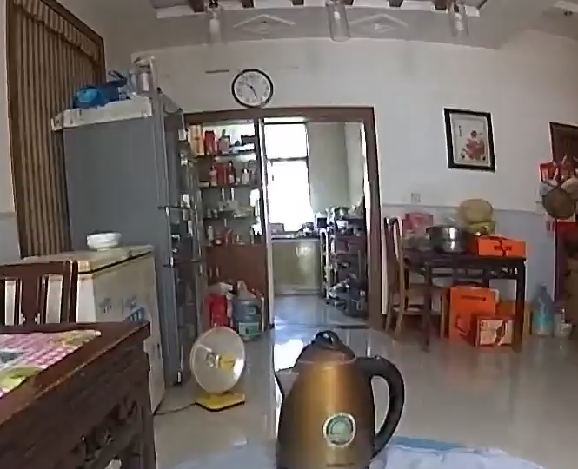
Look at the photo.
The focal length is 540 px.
How far away does point (x=408, y=226) sit from the point where this was shot, in metres? 4.82
Is the bronze electric kettle at (x=335, y=419) farther from the camera than point (x=446, y=220), or is it the other way around? point (x=446, y=220)
Checking: how far is point (x=8, y=78) from my camera right now, in metres? 2.49
What's the camera's distance to point (x=288, y=200), in metres? 5.20
